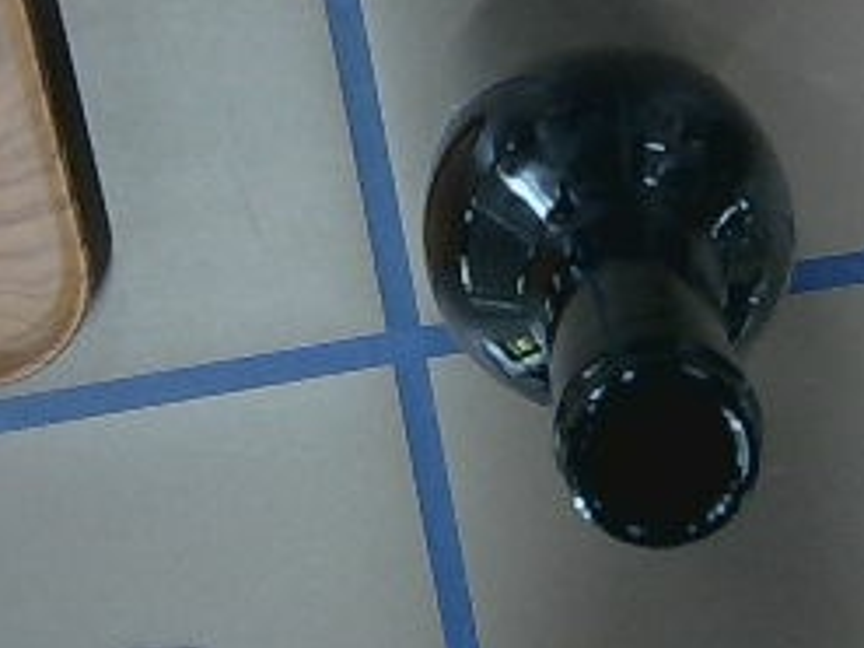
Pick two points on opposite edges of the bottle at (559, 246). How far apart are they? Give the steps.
Physical size ≈ 7.1 cm
Edges: (423, 225), (786, 282)
Size in the image = √((786 - 423)² + (282 - 225)²) = 367 px
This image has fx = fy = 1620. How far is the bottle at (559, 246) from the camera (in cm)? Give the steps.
Distance from the camera = focal length · physical size / size in the image = 1620 · 7.1 / 367 = 31.3 cm
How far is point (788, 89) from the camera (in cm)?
46.8
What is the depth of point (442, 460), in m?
0.489
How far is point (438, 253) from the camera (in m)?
0.314
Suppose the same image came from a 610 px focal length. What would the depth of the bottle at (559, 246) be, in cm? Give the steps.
Distance from the camera = focal length · physical size / size in the image = 610 · 7.1 / 367 = 11.8 cm
